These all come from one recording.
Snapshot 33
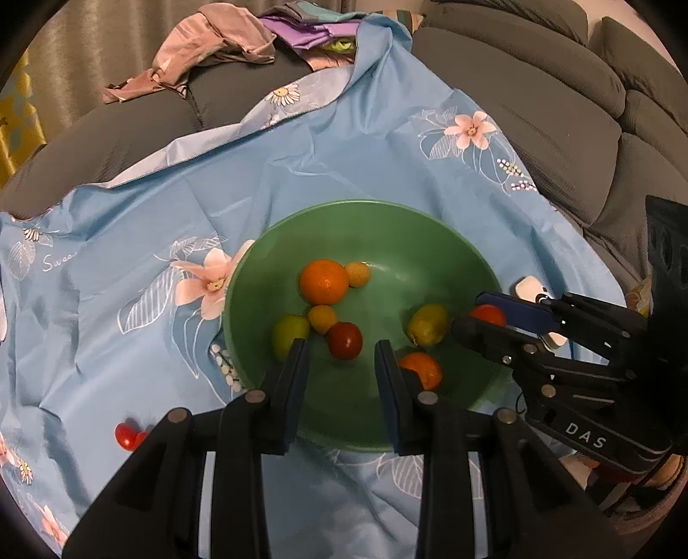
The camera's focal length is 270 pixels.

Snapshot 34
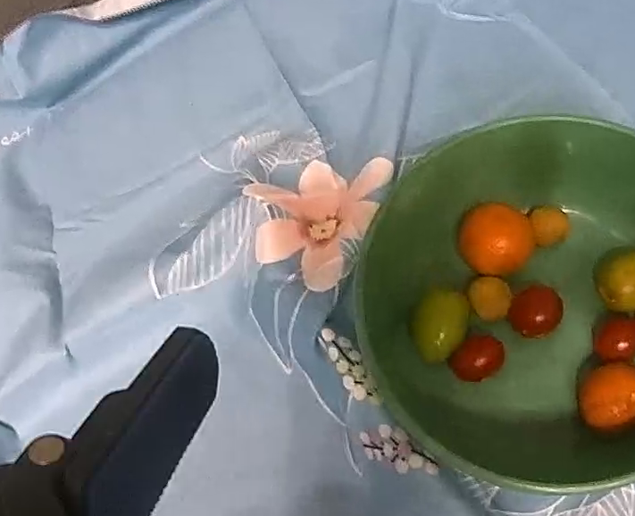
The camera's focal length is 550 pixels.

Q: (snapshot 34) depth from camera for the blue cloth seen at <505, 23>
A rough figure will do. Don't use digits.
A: forty-two centimetres
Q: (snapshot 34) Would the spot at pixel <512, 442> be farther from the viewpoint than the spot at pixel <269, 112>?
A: nope
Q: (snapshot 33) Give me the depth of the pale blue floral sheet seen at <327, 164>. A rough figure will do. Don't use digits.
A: forty-two centimetres
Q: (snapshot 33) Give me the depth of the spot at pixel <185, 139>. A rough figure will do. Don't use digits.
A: thirty-seven centimetres
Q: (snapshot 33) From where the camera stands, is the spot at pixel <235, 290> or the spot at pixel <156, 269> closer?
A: the spot at pixel <235, 290>
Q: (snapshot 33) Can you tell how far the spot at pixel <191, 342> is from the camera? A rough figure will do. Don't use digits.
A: twenty centimetres
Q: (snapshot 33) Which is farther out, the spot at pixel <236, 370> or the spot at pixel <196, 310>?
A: the spot at pixel <196, 310>
